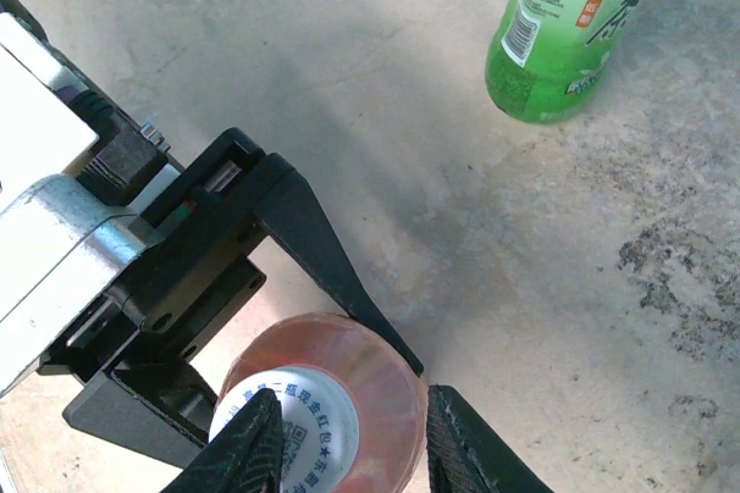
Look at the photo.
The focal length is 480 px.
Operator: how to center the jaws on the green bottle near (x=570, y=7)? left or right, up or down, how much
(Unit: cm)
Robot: Right: 9.6 centimeters / up: 7.1 centimeters.
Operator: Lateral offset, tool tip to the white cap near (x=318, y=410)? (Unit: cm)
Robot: Left: 0.8 centimeters.
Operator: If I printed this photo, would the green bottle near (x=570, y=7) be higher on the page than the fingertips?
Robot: Yes.
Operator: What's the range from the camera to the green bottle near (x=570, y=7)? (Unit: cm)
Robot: 21.4 centimeters.
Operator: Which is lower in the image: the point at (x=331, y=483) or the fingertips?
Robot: The point at (x=331, y=483).
